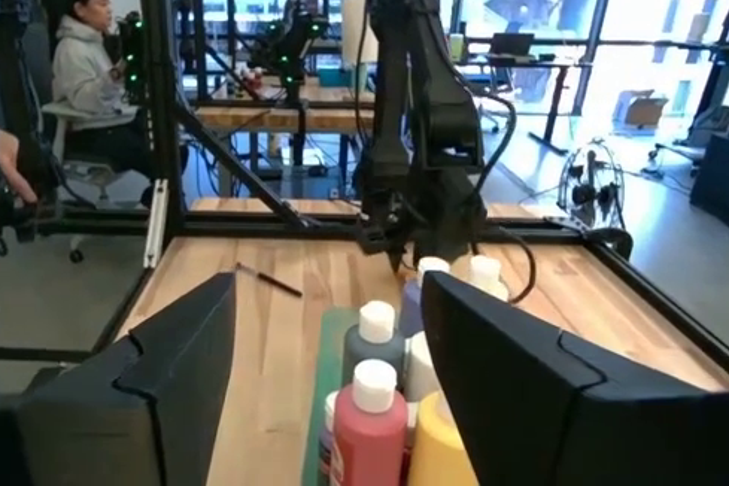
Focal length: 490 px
fingertip approach offset of the yellow bottle at 440,450 (mm): 135
the yellow bottle at 440,450 lateral side vs the fingertips: right
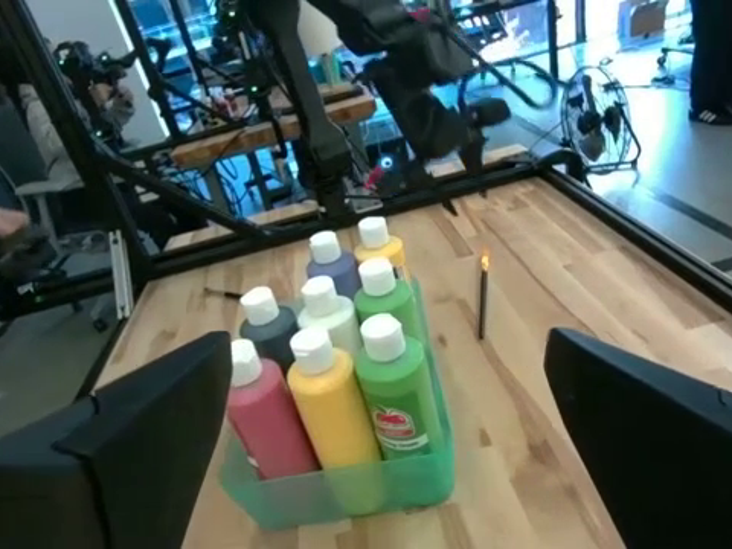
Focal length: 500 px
fingertip approach offset of the lavender-blue bottle at 334,264 (mm): 351
the lavender-blue bottle at 334,264 lateral side vs the fingertips: left
